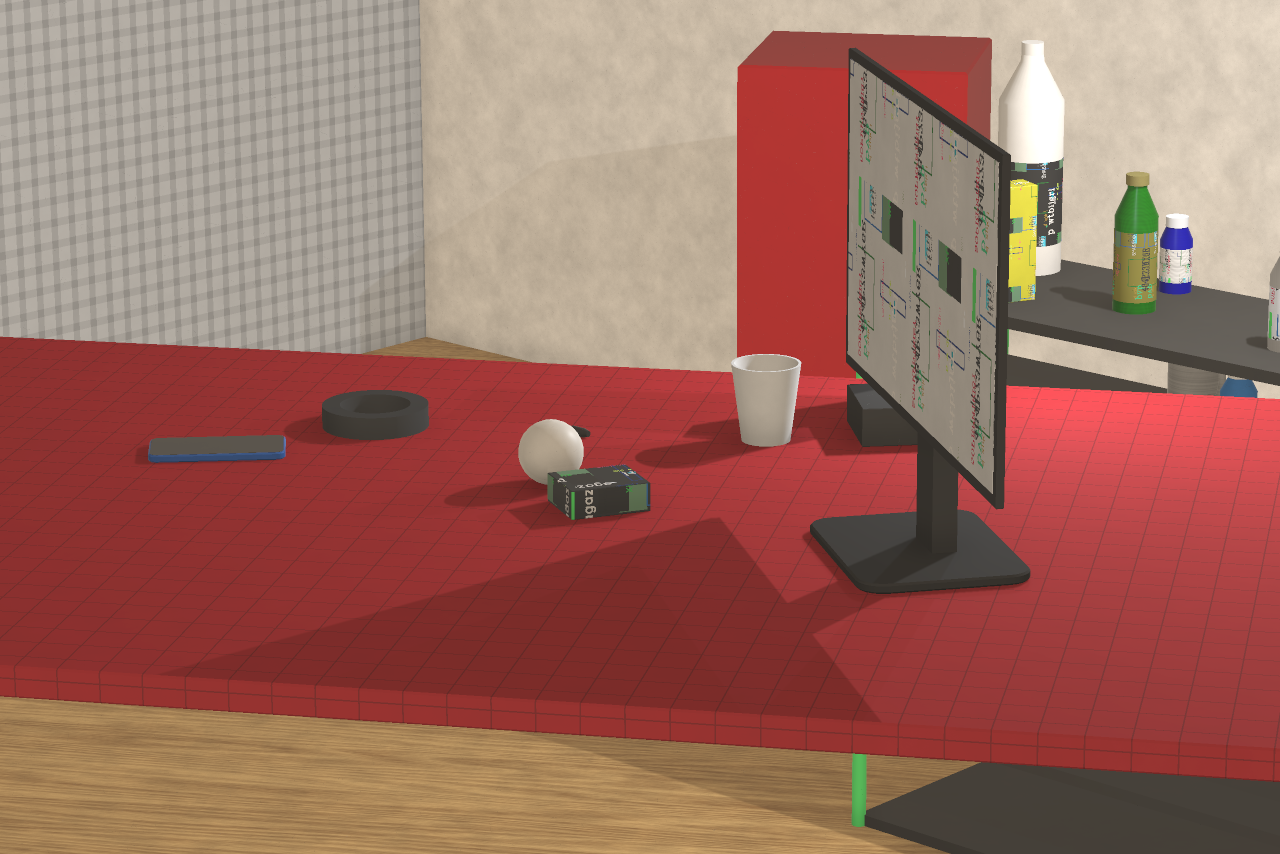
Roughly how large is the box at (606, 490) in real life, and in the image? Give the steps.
Actual span ≈ 10.4 cm
Edge pixels: (548, 497), (650, 486)
Span in pixels = √((650 − 548)² + (497 − 486)²) = 103 px
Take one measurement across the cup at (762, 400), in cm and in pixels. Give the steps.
Actual span ≈ 6.2 cm
Edge pixels: (736, 400), (795, 400)
Span in pixels = 795 − 736 = 59 px
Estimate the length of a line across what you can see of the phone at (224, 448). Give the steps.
Actual span ≈ 14.1 cm
Edge pixels: (149, 450), (285, 447)
Span in pixels = √((285 − 149)² + (450 − 447)²) = 136 px
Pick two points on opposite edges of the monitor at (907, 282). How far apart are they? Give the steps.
Actual span ≈ 48.9 cm
Edge pixels: (897, 77), (922, 590)
Span in pixels = √((922 − 897)² + (590 − 77)²) = 514 px
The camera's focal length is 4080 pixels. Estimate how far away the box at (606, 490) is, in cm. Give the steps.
Depth = focal length × actual span / span in pixels = 4080 × 10.4 / 103 = 412.0 cm
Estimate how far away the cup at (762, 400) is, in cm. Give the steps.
Depth = focal length × actual span / span in pixels = 4080 × 6.2 / 59 = 428.7 cm
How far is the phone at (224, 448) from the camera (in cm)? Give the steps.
Depth = focal length × actual span / span in pixels = 4080 × 14.1 / 136 = 423.0 cm
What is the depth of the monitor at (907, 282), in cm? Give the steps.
Depth = focal length × actual span / span in pixels = 4080 × 48.9 / 514 = 388.2 cm
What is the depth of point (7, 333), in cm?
743.9
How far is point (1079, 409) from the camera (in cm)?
442.3
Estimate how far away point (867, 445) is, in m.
4.286
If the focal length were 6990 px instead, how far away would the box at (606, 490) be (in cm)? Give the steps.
Depth = focal length × actual span / span in pixels = 6990 × 10.4 / 103 = 705.8 cm
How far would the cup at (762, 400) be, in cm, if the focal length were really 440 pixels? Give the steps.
Depth = focal length × actual span / span in pixels = 440 × 6.2 / 59 = 46.2 cm
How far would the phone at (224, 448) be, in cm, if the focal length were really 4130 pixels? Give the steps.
Depth = focal length × actual span / span in pixels = 4130 × 14.1 / 136 = 428.2 cm
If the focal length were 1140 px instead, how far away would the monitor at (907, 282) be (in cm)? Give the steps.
Depth = focal length × actual span / span in pixels = 1140 × 48.9 / 514 = 108.5 cm
